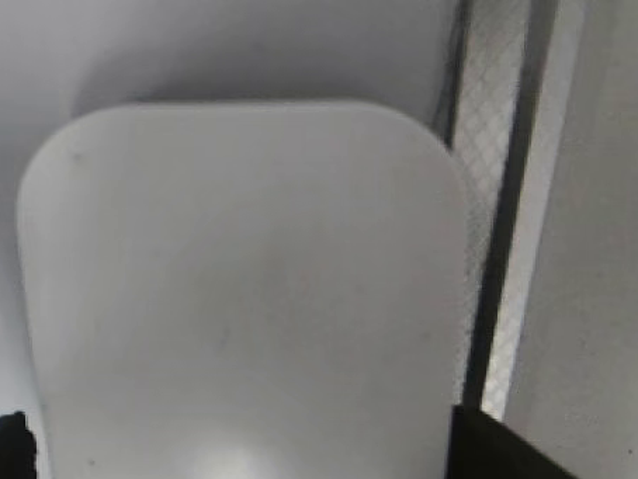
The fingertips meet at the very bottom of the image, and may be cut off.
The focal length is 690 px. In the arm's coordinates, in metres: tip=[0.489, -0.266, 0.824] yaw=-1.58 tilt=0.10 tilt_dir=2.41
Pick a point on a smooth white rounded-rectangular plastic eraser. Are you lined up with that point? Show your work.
Smooth white rounded-rectangular plastic eraser: at (239, 381)
Going straight down, the gripper lands at: (235, 456)
Gap right in the picture: about 0.001 m
Gap up in the picture: about 0.022 m
Picture right, in the arm's axes = (cos(yaw), sin(yaw)) = (cos(-1.58), sin(-1.58)) = (-0.009, -1.000)
Picture up, in the arm's axes = (-sin(yaw), cos(yaw)) = (1.000, -0.009)
Move = gap right * picture right + gap up * picture up = 0.001 * (-0.009, -1.000) + 0.022 * (1.000, -0.009) = (0.022, -0.001) m
Goal = tip + move = (0.489, -0.266) + (0.022, -0.001) = (0.511, -0.267) m
Distance to move = sqrt(0.022^2 + (-0.001)^2) = 0.022 m
Lined up (within 0.02 m)? 0.022 >= 0.02, so no
